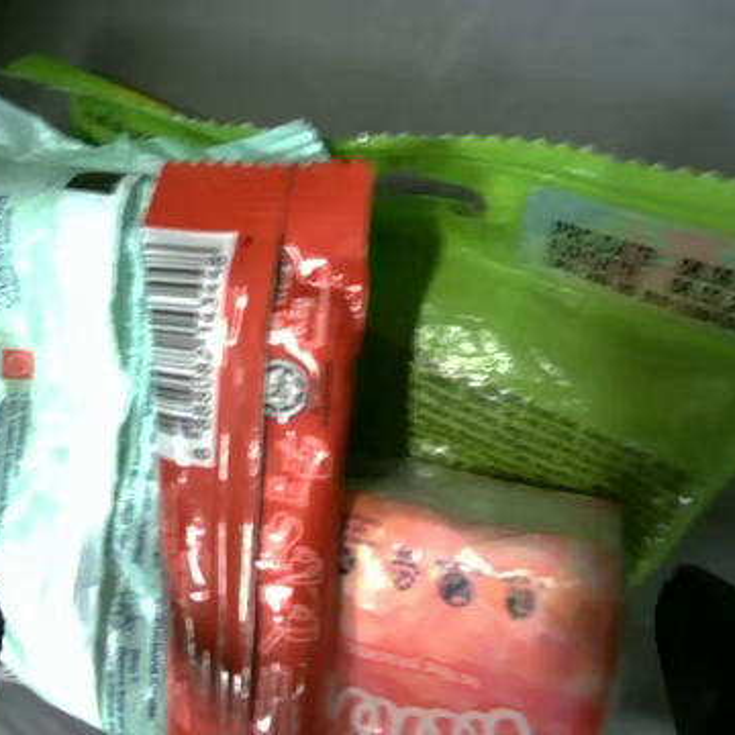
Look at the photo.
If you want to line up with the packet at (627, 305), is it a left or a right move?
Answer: right
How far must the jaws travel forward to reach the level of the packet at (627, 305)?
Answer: ~30 mm
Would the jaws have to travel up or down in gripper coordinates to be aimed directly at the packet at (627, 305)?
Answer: up
